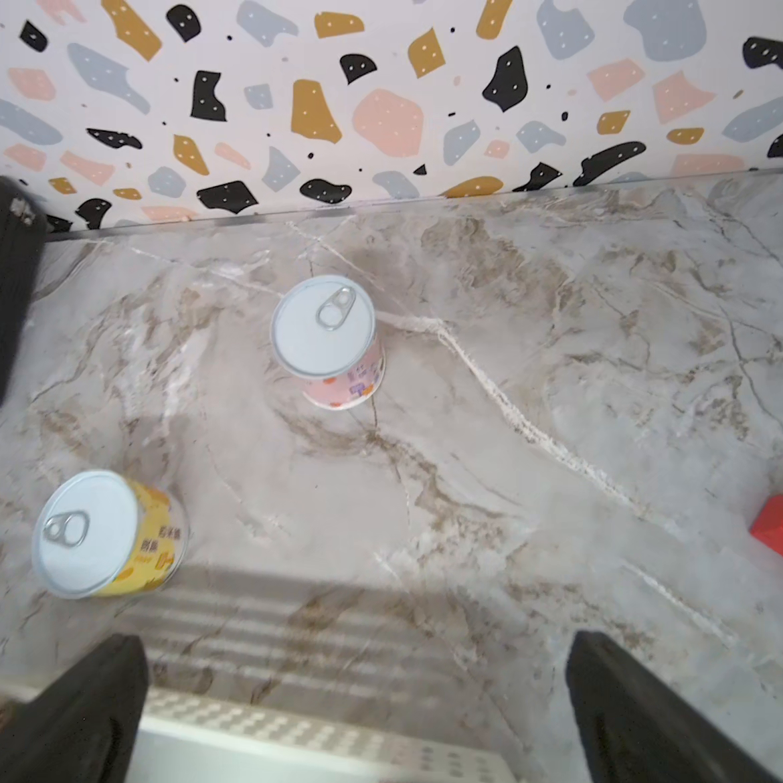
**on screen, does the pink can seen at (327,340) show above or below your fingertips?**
In the image, the pink can seen at (327,340) is above the fingertips.

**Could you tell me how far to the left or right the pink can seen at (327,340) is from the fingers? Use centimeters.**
Laterally, the pink can seen at (327,340) lies away from the gripper tips by 2.5 cm left.

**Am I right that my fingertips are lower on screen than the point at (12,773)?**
No.

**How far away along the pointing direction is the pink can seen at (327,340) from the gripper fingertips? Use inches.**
The fingertips would come level with the pink can seen at (327,340) after a forward move of 9.1 in.

